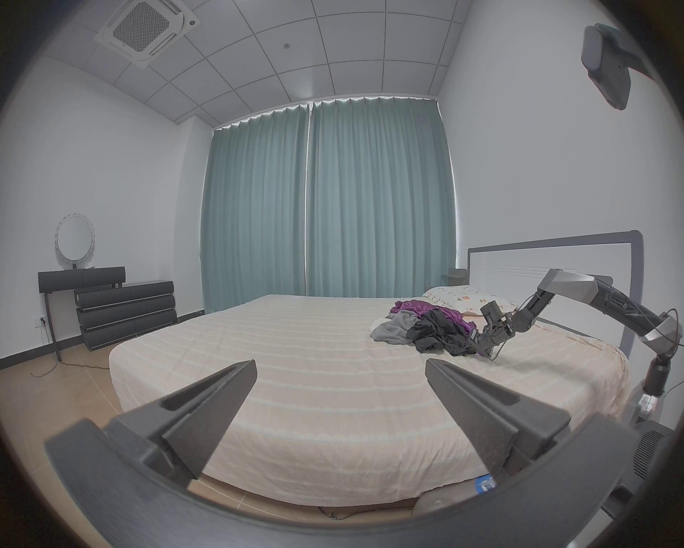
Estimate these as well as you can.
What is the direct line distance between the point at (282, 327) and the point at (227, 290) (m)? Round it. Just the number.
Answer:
1.82
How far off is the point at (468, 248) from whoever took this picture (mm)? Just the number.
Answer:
1578
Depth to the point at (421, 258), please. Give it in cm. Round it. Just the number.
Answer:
191
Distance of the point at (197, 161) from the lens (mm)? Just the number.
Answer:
1970
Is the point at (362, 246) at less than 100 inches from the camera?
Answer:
yes
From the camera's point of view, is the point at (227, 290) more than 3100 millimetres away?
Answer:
no
